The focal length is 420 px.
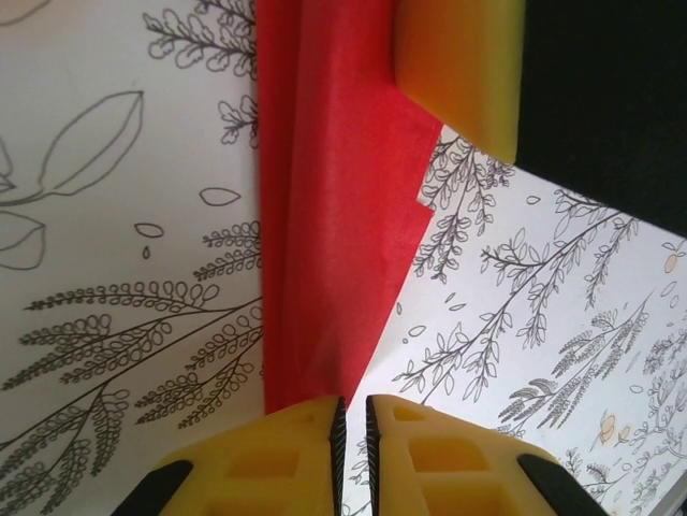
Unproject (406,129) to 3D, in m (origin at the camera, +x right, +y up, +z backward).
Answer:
(0.012, 0.027, -0.088)

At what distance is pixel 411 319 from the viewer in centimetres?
10.7

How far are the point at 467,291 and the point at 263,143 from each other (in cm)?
6.8

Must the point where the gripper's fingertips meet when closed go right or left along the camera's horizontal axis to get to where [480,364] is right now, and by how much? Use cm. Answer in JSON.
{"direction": "right", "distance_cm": 3.8}

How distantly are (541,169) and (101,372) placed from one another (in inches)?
3.11

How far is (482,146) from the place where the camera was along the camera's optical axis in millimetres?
62

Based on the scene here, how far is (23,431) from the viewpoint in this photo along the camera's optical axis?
0.070m

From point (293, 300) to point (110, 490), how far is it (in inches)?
1.98

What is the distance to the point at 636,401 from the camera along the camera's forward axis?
18.9 cm

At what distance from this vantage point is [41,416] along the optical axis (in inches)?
2.77

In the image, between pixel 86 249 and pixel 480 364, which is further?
pixel 480 364

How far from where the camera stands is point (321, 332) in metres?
0.089

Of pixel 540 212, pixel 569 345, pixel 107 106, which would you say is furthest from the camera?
pixel 569 345

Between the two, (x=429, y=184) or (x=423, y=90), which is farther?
(x=429, y=184)

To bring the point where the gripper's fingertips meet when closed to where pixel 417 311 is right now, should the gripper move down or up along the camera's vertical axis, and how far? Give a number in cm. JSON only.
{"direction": "up", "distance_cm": 2.1}

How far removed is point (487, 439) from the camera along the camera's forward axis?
0.068m

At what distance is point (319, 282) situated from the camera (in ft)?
0.283

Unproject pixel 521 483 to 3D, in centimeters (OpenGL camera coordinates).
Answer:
(2.4, -3.0, -5.6)

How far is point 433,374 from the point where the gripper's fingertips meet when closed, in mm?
32

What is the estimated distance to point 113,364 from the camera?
7.4cm

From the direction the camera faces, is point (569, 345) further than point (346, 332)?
Yes

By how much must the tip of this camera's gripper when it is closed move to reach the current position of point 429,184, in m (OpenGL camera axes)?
(0.018, 0.052, -0.005)

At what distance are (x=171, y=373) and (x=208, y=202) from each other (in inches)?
1.32

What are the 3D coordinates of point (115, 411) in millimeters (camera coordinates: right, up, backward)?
(-43, -28, -76)

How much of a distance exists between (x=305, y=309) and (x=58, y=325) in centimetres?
4.3

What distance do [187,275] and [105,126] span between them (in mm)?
28

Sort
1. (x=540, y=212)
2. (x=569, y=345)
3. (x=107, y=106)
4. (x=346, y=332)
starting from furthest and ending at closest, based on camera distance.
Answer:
(x=569, y=345)
(x=540, y=212)
(x=346, y=332)
(x=107, y=106)
